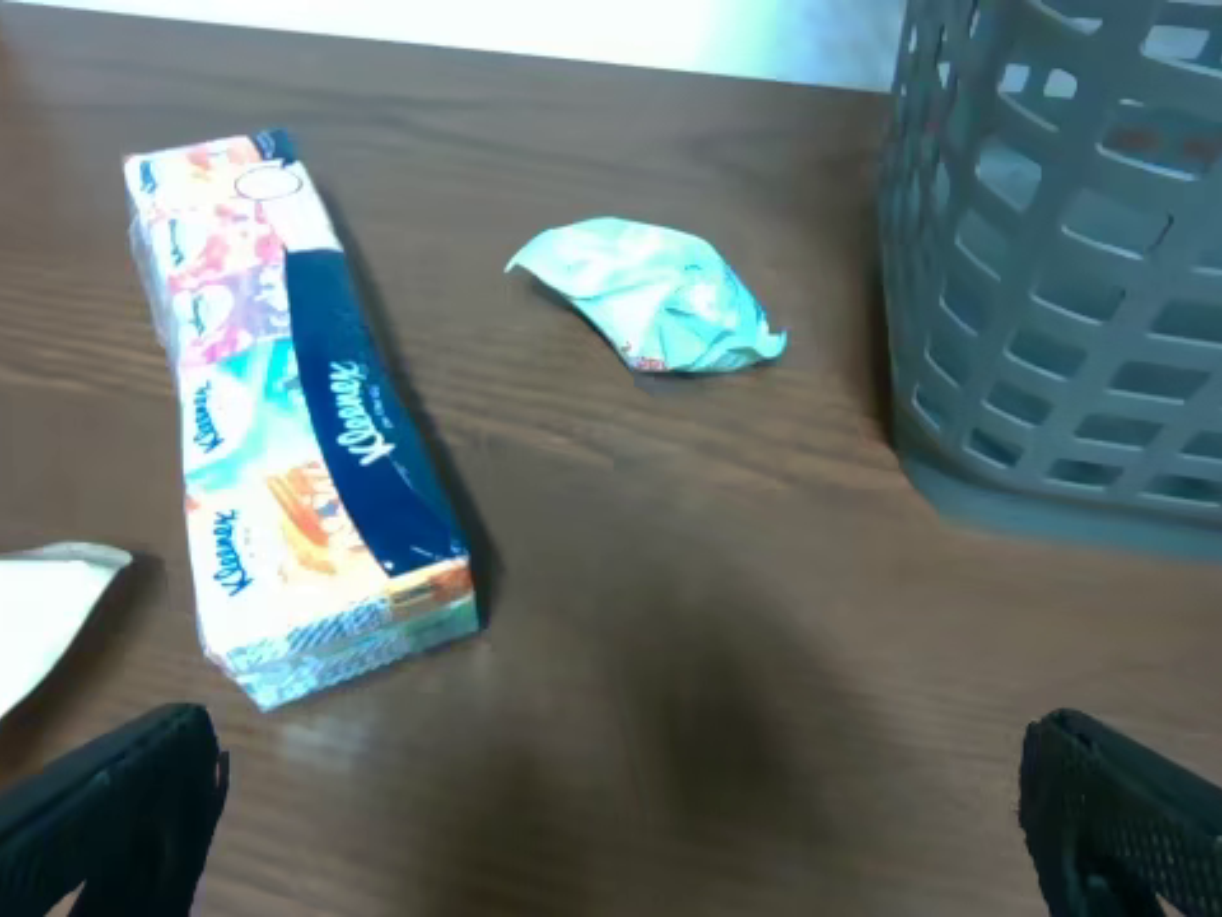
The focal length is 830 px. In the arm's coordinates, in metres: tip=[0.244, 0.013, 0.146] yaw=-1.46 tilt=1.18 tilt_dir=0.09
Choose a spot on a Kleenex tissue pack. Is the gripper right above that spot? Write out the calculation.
Kleenex tissue pack: at (327, 546)
Going straight down, the gripper lands: below the image
Offset right in the image ≈ -0.079 m
Offset up in the image ≈ 0.099 m
Image right, in the arm's axes = (cos(yaw), sin(yaw)) = (cos(-1.46), sin(-1.46)) = (0.111, -0.994)
Image up, in the arm's axes = (-sin(yaw), cos(yaw)) = (0.994, 0.111)
Move = offset right × image right + offset up × image up = -0.079 × (0.111, -0.994) + 0.099 × (0.994, 0.111) = (0.090, 0.090) m
Target = tip + move = (0.244, 0.013) + (0.090, 0.090) = (0.334, 0.103) m
Length of the move = √(0.090² + 0.090²) = 0.127 m
Lined up (within 0.02 m)? 0.127 ≥ 0.02, so no
